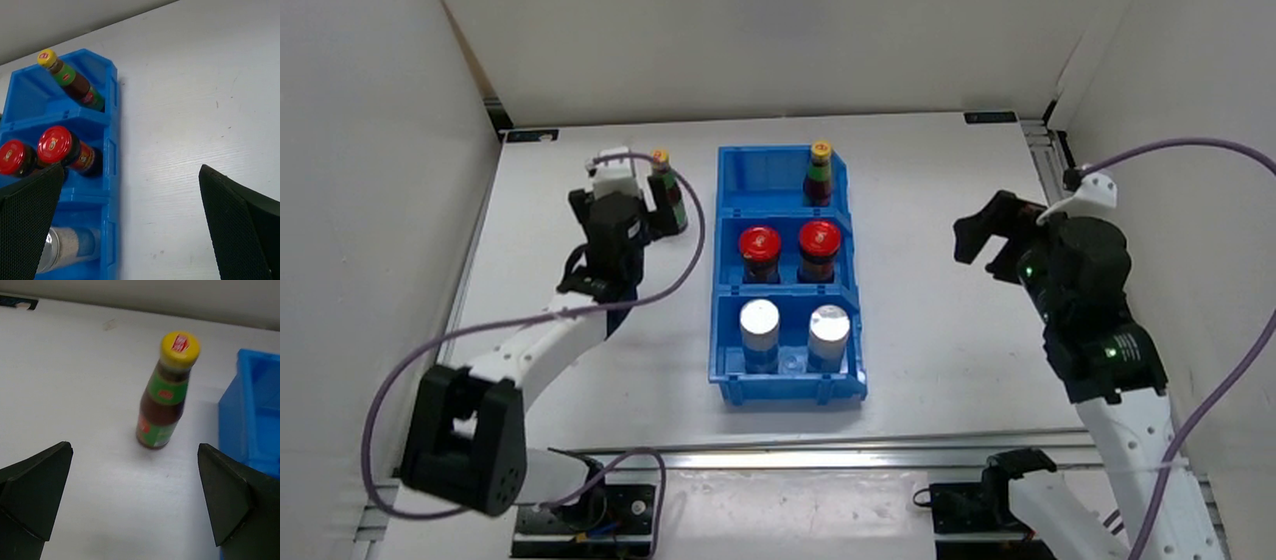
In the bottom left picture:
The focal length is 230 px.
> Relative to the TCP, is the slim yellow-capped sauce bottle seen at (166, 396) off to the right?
Yep
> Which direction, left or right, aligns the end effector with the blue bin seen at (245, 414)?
right
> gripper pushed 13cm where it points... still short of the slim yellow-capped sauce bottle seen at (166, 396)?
Nope
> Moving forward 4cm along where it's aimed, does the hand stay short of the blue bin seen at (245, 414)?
Yep
